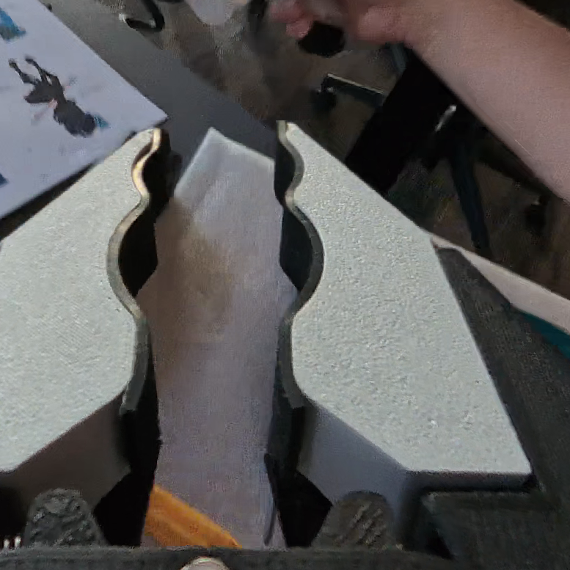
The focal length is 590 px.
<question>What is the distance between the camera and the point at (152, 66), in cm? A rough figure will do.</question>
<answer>I'd say 42cm.</answer>
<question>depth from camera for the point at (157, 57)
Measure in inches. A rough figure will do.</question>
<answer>About 17in from the camera.</answer>
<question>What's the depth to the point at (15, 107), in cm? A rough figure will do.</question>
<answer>It's about 35cm away.</answer>
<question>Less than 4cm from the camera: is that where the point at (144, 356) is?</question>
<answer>no</answer>
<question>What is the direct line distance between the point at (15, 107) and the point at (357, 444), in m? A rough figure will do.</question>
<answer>About 0.35m.</answer>
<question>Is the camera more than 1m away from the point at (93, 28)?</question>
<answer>no</answer>
